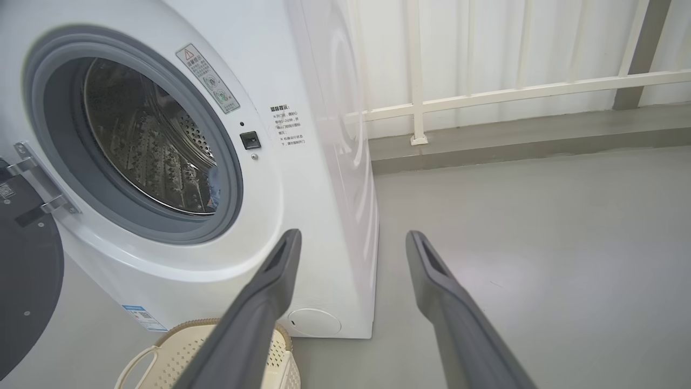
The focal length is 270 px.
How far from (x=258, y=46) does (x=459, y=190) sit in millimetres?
834

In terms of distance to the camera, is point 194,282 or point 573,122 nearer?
point 194,282

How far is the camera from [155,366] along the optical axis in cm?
45.0

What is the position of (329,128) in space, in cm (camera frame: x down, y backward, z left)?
(-8.0, -32.4, 1.9)

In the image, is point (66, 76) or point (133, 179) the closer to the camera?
point (66, 76)

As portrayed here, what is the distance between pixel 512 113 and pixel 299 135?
1109 millimetres

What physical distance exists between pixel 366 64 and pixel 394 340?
86.9cm

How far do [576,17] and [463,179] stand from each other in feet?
2.102

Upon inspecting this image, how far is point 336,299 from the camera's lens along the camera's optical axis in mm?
440

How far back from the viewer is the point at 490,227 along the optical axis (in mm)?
733

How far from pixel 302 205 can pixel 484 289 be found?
1.535 ft

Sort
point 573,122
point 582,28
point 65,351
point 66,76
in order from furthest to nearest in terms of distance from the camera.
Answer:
point 573,122, point 582,28, point 65,351, point 66,76

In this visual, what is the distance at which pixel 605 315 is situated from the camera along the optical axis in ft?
1.531

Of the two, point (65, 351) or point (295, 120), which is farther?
point (65, 351)

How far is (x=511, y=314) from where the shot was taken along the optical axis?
0.510 m

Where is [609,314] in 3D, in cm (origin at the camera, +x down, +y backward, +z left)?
(22.3, -46.7, -49.3)

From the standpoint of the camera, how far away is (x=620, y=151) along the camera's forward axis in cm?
92.6

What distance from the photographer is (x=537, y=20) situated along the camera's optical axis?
84.3 cm

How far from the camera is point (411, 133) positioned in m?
1.109

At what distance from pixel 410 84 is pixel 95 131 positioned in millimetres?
896

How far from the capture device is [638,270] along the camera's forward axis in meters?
0.525

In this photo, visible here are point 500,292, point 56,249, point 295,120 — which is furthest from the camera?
point 500,292

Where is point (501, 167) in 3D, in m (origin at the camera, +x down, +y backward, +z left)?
(-0.100, -0.991, -0.592)
